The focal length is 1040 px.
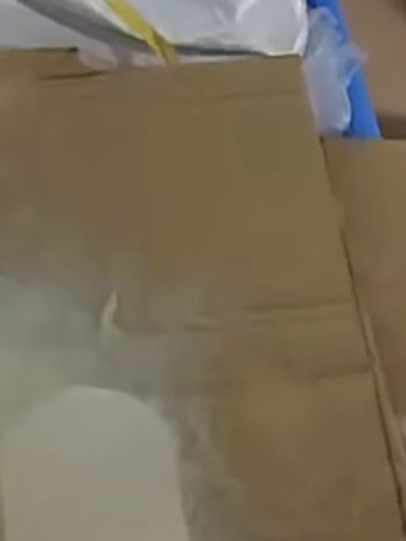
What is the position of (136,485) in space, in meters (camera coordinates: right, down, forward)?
(-0.025, 0.084, 0.416)

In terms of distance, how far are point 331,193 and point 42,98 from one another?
6.70 inches

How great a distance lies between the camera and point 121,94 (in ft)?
1.91

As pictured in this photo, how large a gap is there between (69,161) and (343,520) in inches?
9.49

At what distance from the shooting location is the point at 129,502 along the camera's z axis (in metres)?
0.41

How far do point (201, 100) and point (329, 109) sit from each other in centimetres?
35.0

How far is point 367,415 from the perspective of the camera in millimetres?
454

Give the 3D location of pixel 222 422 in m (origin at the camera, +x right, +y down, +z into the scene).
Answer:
(0.009, 0.066, 0.457)

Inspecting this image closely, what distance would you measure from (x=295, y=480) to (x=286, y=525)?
20 mm

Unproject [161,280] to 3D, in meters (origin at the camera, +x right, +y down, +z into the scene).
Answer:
(-0.020, 0.004, 0.507)

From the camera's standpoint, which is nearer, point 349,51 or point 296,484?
point 296,484

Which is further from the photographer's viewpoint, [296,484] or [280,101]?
[280,101]

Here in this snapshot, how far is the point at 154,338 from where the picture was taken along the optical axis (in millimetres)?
481

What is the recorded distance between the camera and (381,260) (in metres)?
0.54

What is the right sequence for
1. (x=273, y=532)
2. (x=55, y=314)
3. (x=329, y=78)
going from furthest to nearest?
(x=329, y=78) → (x=55, y=314) → (x=273, y=532)

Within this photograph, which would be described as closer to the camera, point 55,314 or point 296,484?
point 296,484

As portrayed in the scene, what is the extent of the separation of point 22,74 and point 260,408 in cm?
25.3

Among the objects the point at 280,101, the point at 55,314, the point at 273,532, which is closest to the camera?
the point at 273,532

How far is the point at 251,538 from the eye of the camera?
0.43 meters

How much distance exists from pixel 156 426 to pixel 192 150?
0.584ft

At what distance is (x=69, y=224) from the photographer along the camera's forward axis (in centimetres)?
53.2

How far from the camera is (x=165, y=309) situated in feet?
1.62

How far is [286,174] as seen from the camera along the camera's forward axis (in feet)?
1.81
